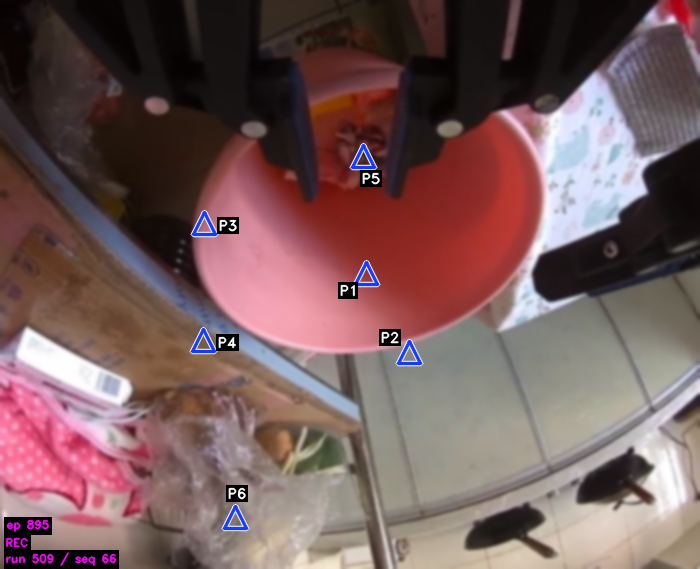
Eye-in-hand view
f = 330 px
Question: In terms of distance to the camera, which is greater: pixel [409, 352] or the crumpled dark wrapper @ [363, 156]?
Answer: Pixel [409, 352], by depth.

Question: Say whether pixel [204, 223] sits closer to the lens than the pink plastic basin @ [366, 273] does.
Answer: yep

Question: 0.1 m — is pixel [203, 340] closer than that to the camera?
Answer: nope

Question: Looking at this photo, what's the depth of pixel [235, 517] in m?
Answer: It's about 0.241 m away.

